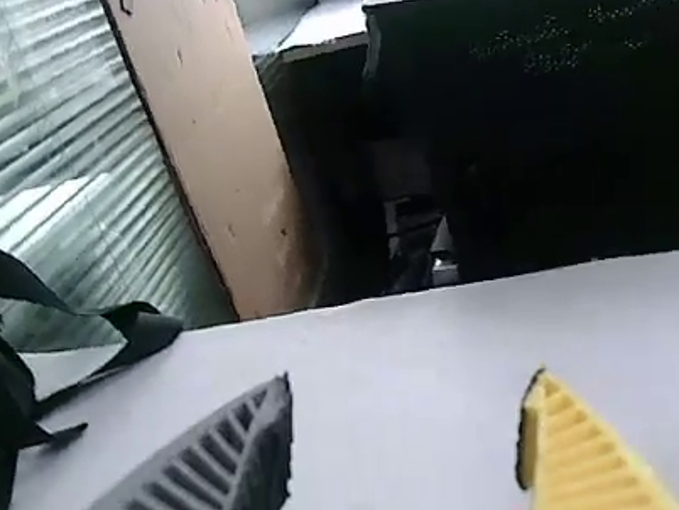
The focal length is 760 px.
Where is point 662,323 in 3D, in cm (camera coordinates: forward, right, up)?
(54.8, 23.3, -4.9)

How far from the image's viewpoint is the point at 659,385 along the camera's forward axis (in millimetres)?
495

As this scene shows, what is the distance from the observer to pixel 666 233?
0.833 meters

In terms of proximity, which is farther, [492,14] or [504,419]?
[492,14]

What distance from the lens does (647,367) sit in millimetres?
514

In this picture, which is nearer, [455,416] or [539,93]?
[455,416]

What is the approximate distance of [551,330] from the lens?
1.908 ft

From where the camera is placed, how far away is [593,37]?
2.306 ft

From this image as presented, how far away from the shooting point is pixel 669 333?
53.6 cm

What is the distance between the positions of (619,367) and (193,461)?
47.6 cm

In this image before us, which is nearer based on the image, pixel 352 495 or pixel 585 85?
pixel 352 495

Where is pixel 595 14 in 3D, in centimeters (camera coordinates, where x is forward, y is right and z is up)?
(68.7, 23.3, 21.9)

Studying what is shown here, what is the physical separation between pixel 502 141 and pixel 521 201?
0.085m

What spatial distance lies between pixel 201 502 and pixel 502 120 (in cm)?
74.0

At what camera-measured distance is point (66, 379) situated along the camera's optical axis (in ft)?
2.340

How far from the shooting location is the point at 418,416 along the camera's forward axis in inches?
21.40

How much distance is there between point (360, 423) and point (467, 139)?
385 mm

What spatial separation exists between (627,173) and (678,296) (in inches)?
10.23

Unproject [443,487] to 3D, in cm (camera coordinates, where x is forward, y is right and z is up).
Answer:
(47.8, 6.5, -14.4)

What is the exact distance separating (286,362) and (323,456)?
0.122 metres

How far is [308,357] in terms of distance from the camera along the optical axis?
0.653 meters
